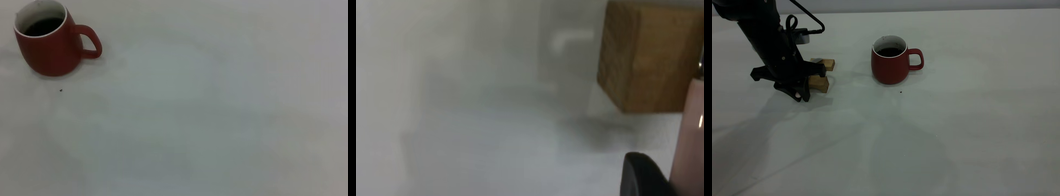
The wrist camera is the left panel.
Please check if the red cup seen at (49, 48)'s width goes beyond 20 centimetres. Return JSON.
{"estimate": false}

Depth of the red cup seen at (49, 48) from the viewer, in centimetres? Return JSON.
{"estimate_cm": 54.4}

